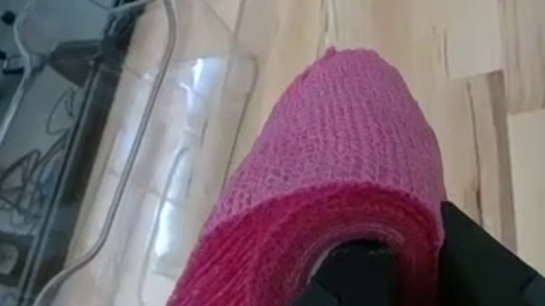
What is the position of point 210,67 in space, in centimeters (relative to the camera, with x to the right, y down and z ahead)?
(-4.9, -7.1, 47.5)

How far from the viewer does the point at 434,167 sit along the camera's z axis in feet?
0.335

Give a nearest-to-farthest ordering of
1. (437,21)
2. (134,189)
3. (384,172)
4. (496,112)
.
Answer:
1. (384,172)
2. (496,112)
3. (437,21)
4. (134,189)

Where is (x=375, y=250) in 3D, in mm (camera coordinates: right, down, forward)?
(16, 15, 83)

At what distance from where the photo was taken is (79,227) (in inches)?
19.22

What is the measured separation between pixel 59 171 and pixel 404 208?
18.55 inches

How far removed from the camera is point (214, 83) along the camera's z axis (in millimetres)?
464

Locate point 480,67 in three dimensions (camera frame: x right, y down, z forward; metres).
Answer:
(0.123, -0.050, 0.315)

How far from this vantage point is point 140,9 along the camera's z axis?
1.903ft

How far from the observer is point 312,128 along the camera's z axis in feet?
0.343

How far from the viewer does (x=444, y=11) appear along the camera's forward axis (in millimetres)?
350

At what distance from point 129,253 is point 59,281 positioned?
0.247 ft

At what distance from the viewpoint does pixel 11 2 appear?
3.200m

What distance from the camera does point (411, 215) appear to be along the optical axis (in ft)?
0.279

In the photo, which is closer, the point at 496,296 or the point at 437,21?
the point at 496,296

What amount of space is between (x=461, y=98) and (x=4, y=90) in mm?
2793

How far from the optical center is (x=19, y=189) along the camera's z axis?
0.472 metres

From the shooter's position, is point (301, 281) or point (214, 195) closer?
point (301, 281)

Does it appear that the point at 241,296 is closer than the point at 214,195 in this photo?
Yes

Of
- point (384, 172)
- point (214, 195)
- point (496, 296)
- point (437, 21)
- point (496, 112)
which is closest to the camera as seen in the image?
point (496, 296)

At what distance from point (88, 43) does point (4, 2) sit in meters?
3.049

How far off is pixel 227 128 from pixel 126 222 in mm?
110

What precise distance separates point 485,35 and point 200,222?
230mm
